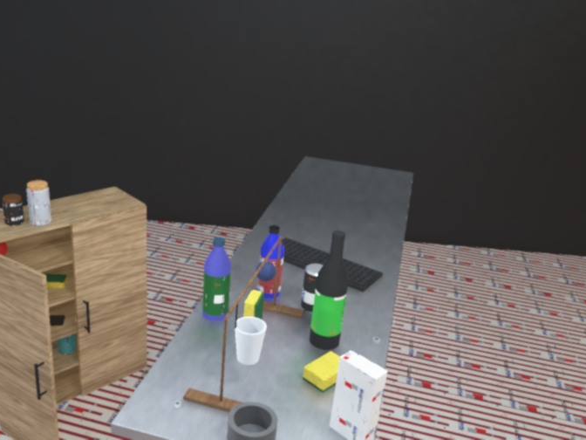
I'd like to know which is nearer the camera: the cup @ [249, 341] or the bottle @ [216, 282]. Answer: the cup
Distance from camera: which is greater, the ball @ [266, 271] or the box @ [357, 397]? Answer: the ball
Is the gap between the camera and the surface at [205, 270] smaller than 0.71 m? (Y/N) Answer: N
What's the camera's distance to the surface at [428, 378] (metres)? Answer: approx. 2.84 m
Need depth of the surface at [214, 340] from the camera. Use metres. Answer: approx. 1.49 m
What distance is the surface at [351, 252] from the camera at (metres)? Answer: approx. 2.02 m
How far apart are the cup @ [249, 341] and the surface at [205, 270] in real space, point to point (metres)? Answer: approx. 0.31 m
